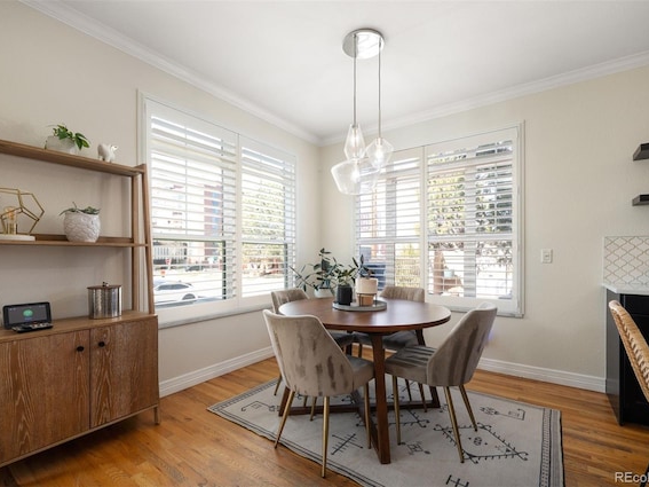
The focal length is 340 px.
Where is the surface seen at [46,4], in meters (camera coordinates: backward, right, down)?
(-2.10, -1.73, -1.49)

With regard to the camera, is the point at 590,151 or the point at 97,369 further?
the point at 590,151

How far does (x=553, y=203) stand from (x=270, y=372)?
305 centimetres

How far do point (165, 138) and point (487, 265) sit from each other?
3.16 metres

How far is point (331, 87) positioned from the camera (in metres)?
3.17

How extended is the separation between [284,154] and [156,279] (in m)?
2.08

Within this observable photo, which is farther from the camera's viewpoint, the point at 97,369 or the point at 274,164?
the point at 274,164

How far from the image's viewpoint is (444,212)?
141 inches

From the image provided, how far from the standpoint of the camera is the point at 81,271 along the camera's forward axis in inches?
88.9

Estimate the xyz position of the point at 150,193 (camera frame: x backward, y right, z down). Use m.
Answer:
(-2.66, -1.38, -0.40)

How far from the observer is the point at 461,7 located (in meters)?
2.14

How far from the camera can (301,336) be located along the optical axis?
176 centimetres

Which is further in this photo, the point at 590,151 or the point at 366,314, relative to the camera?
the point at 590,151

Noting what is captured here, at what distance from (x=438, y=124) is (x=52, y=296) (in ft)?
12.1

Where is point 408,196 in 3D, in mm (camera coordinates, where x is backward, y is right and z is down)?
(-3845, 947, -533)

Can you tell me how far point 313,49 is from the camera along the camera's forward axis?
2.56m

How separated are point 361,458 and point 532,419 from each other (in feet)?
4.21

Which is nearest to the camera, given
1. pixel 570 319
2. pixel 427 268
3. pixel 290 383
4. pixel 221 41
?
pixel 290 383

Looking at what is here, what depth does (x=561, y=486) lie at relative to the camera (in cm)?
166

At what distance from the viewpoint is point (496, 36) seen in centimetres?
241

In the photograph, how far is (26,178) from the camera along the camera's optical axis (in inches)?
79.9

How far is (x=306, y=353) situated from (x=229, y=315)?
1.74 meters

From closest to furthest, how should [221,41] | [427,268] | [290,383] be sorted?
[290,383], [221,41], [427,268]
